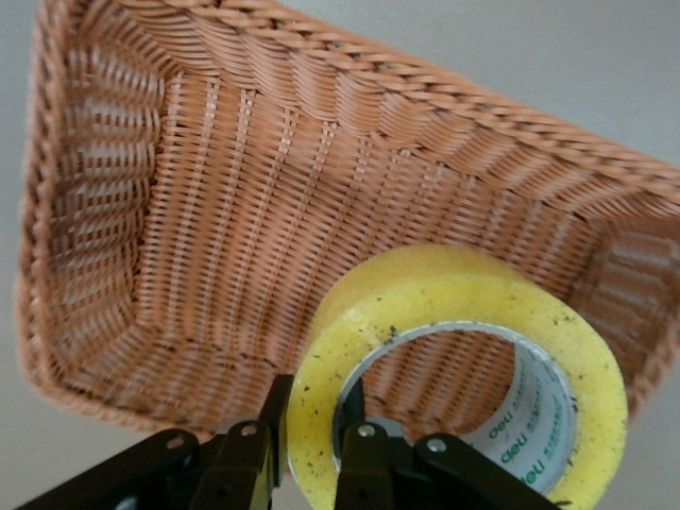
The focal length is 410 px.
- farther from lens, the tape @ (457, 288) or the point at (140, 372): point at (140, 372)
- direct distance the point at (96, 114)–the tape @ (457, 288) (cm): 19.4
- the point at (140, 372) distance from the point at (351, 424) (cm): 19.6
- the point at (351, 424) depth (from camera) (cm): 12.8
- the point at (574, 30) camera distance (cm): 22.3
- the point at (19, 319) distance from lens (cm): 22.1
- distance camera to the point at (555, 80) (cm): 23.2
